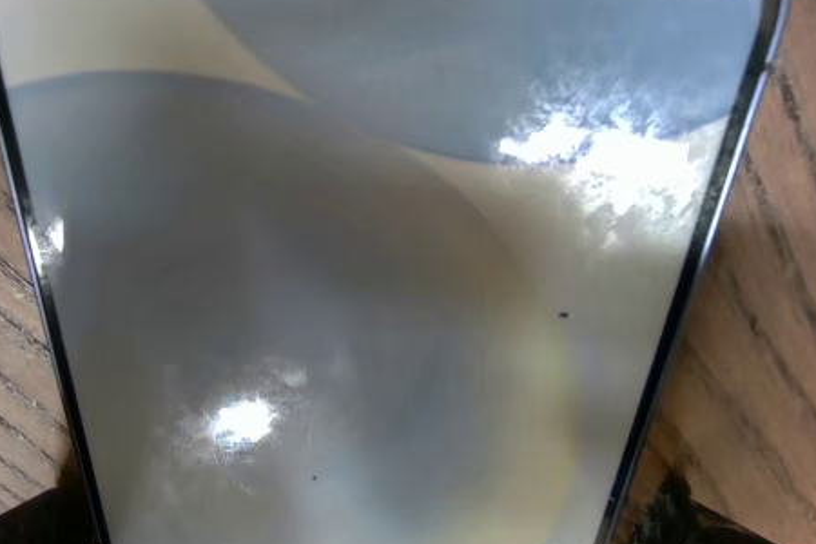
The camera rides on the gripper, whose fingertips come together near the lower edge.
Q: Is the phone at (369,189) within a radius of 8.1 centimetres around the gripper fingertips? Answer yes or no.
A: yes
